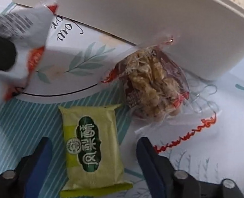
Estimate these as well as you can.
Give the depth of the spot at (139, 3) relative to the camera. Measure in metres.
Roughly 0.113 metres.
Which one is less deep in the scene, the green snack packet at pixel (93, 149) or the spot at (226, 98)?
The green snack packet at pixel (93, 149).
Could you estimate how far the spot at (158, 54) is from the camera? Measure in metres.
Roughly 0.126 metres.
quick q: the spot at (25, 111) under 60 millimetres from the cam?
No.
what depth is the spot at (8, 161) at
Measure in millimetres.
Roughly 123 millimetres.
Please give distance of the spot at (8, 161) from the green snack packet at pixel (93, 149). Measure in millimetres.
Roughly 82 millimetres.
